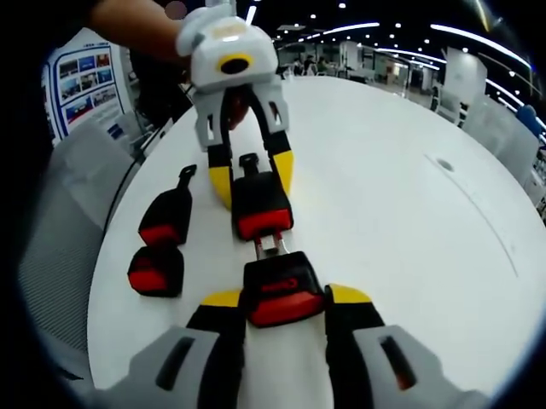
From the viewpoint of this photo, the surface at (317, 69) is 4.11 m away.
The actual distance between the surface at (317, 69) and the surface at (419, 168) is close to 5.73 m.
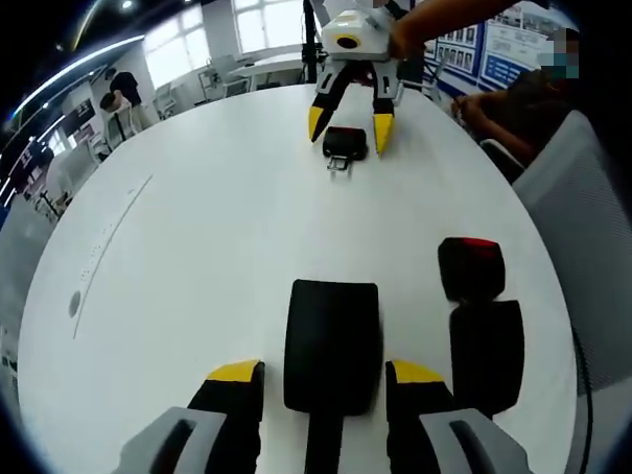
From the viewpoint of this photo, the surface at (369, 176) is 0.22 m away.
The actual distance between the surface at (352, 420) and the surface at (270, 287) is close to 0.11 m.
